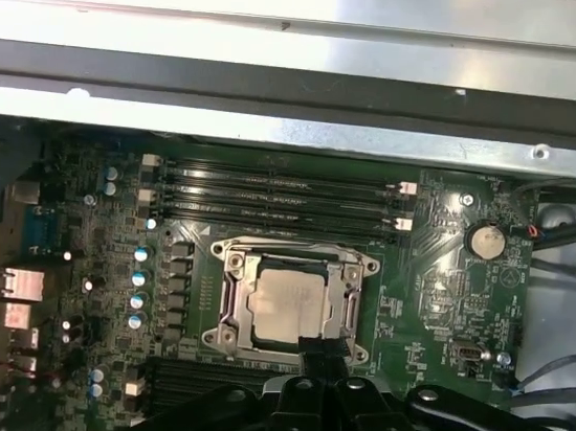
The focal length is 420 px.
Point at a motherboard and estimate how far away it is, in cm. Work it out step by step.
Pixel: (190, 257)
Edges: (43, 292), (531, 245)
Apparent size = sqrt((531 - 43)**2 + (292 - 245)**2) = 490 px
True size ~ 29.1 cm
Distance from the camera = focal length * true size / apparent size = 420 * 29.1 / 490 = 24.9 cm
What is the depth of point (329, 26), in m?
0.277
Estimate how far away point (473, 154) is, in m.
0.103
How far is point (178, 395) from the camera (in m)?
0.254
